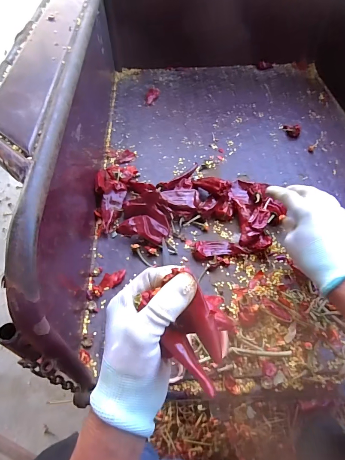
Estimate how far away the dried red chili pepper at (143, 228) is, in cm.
47.8
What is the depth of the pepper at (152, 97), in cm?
74.3
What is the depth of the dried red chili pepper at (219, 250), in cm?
46.3
